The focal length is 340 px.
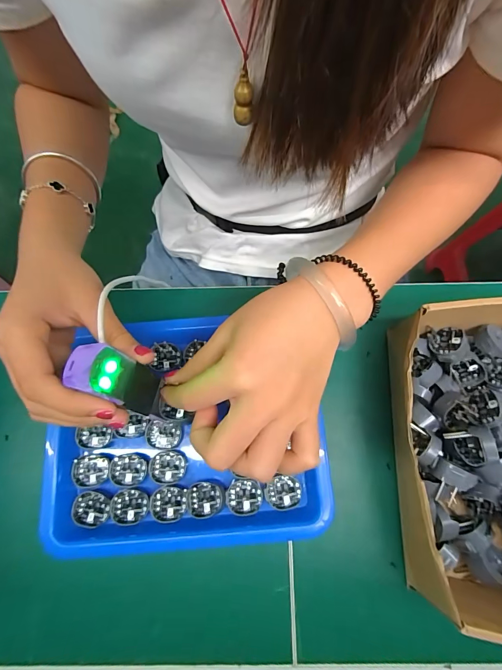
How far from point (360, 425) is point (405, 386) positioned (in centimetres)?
7.7

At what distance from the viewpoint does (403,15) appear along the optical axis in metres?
0.120

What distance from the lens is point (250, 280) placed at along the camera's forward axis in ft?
1.237

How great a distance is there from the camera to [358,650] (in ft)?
0.835

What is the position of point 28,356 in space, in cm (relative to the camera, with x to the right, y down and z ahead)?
(-11.5, 1.1, 17.8)

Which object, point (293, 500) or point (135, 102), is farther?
point (293, 500)

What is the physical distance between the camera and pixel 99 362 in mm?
182

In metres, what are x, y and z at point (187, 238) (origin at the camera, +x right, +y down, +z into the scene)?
(-0.072, -0.109, 0.389)

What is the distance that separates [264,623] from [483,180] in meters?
0.363

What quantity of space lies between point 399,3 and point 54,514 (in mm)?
345

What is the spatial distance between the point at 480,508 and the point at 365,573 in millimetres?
101

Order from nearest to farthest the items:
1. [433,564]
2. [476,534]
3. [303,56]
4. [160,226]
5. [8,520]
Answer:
[303,56] < [433,564] < [476,534] < [8,520] < [160,226]

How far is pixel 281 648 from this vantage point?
250 mm

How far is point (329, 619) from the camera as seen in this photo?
25.8 centimetres

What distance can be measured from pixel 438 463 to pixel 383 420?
5.8 centimetres

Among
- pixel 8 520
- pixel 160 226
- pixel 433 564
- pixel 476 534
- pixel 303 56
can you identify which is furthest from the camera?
pixel 160 226

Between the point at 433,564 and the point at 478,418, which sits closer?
the point at 433,564

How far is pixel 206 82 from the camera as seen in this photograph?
0.182 metres

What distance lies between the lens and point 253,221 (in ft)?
1.042

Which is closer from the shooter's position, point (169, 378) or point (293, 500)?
point (169, 378)

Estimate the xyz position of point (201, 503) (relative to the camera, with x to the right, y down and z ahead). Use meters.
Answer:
(-0.038, 0.129, 0.264)

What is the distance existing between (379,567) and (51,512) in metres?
0.253

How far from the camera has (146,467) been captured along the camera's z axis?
276mm
